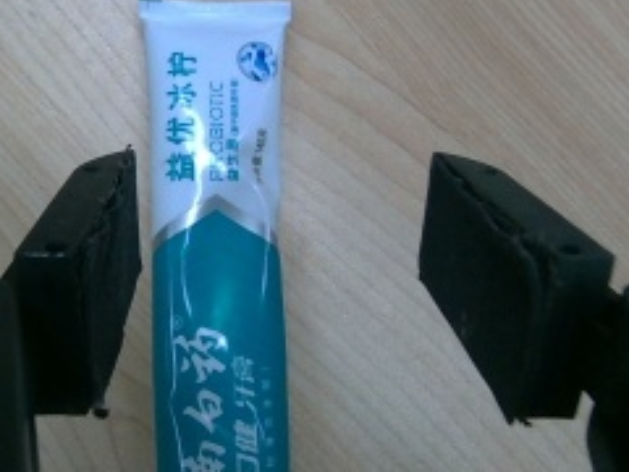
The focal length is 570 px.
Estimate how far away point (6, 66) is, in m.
0.172
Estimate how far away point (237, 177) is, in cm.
15.6
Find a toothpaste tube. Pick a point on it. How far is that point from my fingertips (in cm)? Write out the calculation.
Where the fingertips would meet: pixel (277, 190), depth ~ 11.2 cm
Toothpaste tube: pixel (210, 40), depth ~ 16.6 cm
Ahead = object depth - fingertip depth = 16.6 - 11.2 = 5.4 cm
Right of the fingertips ~ -1.5 cm
Down from the fingertips ~ -4.0 cm
Distance = sqrt(ahead**2 + right**2 + down**2) = sqrt(5.4**2 + (-1.5)**2 + (-4.0)**2) = 6.9 cm
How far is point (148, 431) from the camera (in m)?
0.156
